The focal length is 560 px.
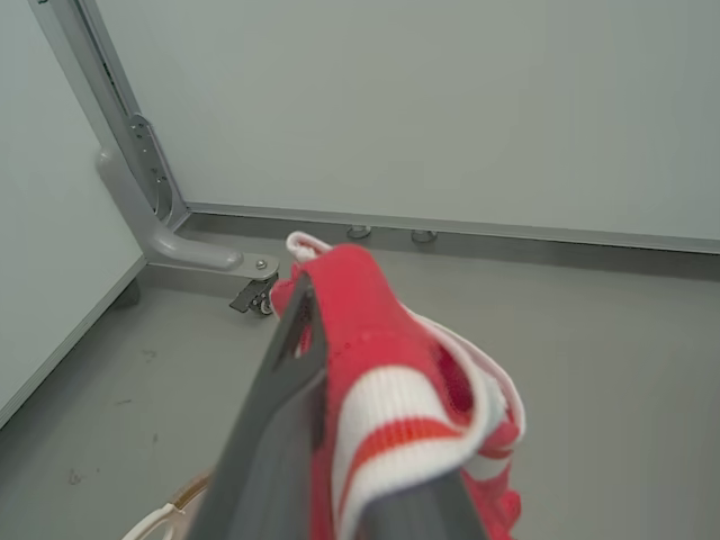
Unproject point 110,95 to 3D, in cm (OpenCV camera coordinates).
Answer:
(-34.3, -24.1, 72.3)

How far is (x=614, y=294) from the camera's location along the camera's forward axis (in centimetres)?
70.0

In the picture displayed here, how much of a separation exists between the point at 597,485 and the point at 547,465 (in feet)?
0.150

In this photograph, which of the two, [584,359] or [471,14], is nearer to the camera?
[471,14]

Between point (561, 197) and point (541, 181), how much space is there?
1.20 inches

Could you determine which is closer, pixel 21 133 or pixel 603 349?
pixel 21 133

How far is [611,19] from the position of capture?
518mm

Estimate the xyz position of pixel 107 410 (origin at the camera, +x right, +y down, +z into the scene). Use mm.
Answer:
(-320, 179, 683)

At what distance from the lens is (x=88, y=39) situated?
0.675 metres

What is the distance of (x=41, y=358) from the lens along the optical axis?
24.79 inches

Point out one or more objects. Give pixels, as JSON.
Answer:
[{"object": "clothing", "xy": [384, 365]}]

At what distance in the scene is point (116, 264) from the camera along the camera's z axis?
28.54 inches

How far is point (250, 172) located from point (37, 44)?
31.4 cm

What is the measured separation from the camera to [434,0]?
1.808ft

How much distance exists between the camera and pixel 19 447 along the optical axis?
657 mm

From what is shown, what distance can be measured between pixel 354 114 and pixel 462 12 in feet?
0.574

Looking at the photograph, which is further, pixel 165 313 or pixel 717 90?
pixel 165 313

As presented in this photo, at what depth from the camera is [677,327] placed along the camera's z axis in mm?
650
